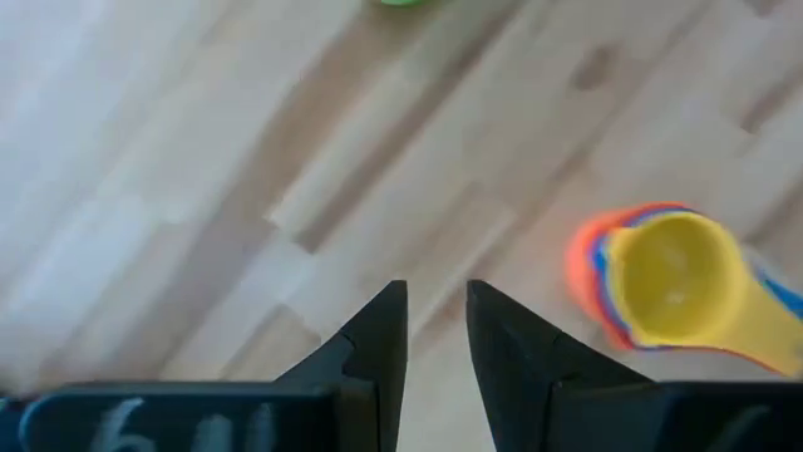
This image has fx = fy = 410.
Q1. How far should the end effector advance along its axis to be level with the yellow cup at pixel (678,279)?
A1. Approx. 11.5 cm

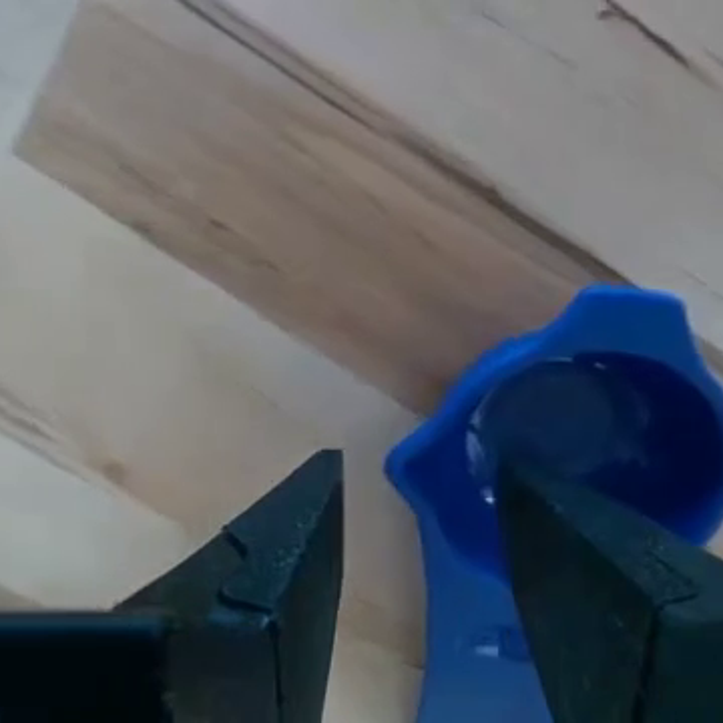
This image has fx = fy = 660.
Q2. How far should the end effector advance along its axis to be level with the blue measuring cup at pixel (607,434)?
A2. Approx. 2.0 cm

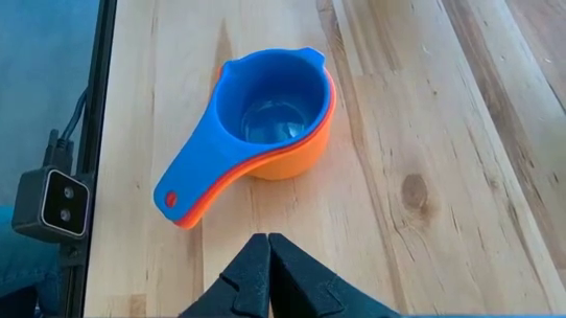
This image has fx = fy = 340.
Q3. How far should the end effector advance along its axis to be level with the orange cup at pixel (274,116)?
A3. Approx. 16.9 cm

